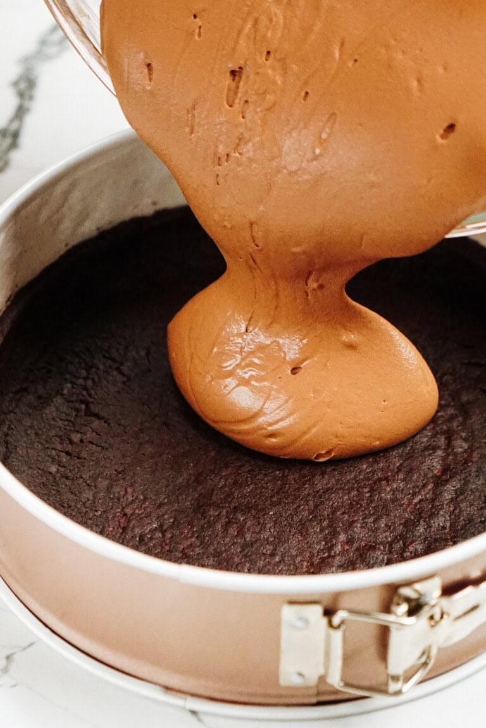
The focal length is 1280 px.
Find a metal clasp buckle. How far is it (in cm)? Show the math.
Position in the image: (400, 641)
Edge pixels: (331, 684), (438, 605)
Apparent size = √((438 − 331)² + (684 − 605)²) = 133 px
Physical size ≈ 5.2 cm
Distance = focal length × physical size / apparent size = 1280 × 5.2 / 133 = 50.0 cm
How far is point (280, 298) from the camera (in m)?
0.588
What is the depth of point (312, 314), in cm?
59.4
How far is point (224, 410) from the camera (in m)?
0.609
